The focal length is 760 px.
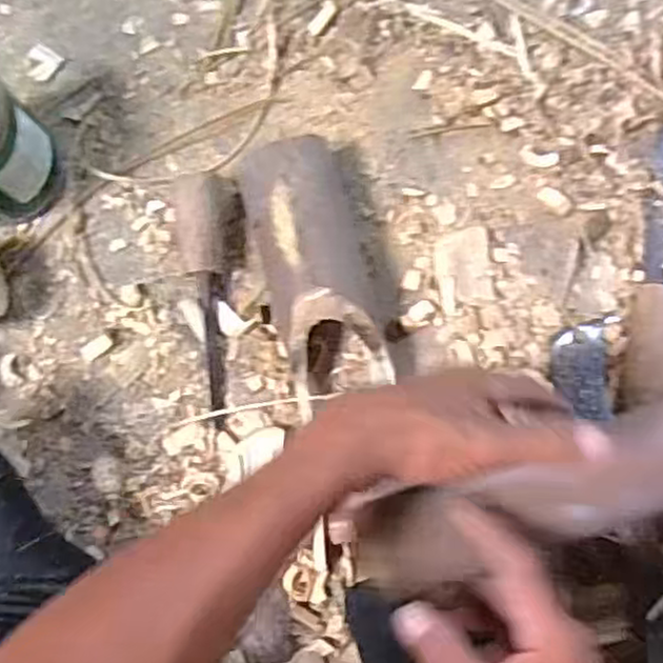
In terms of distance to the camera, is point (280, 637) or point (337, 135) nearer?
point (280, 637)

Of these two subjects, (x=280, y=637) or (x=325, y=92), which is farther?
(x=325, y=92)

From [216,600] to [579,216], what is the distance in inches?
17.47

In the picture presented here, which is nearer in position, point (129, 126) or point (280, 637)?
point (280, 637)

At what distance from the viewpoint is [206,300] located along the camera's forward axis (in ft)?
2.036

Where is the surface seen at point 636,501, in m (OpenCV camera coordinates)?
(0.173, 0.097, 0.434)

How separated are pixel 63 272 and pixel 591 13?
1.593 feet

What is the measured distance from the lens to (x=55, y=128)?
65.6 centimetres

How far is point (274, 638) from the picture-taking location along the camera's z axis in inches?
22.95

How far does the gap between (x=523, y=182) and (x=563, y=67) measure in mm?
97

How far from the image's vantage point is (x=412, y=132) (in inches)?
25.45

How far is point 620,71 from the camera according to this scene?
0.634 metres

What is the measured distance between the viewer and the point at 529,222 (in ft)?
2.050

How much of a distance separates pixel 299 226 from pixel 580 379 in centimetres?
24.5

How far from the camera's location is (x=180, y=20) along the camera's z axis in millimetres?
670

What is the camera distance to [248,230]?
623 millimetres

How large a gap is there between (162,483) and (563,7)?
510mm

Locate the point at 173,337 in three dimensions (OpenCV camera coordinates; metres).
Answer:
(-0.134, 0.005, 0.631)

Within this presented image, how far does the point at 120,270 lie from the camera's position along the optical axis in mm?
639

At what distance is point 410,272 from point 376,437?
272 millimetres

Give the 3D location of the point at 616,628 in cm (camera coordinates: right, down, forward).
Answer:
(20.9, 21.9, 55.3)
